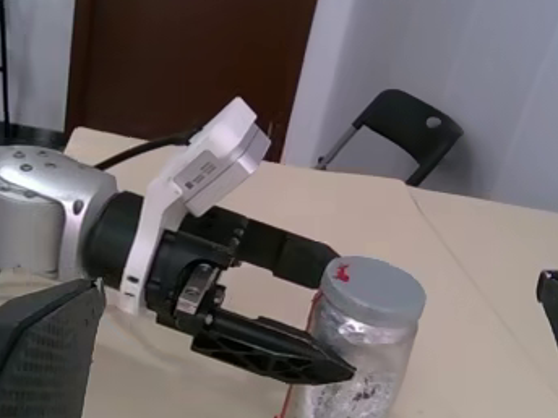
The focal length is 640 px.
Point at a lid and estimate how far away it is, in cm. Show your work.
Position in the image: (377, 294)
Endpoints: (325, 275), (424, 308)
Size in pixels = √((424 − 325)² + (308 − 275)²) = 104 px
Real size ≈ 4.8 cm
Depth = focal length × real size / size in pixels = 640 × 4.8 / 104 = 29.5 cm
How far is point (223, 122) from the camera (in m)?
0.269
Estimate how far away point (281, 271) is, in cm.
34.7
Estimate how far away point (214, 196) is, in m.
0.283
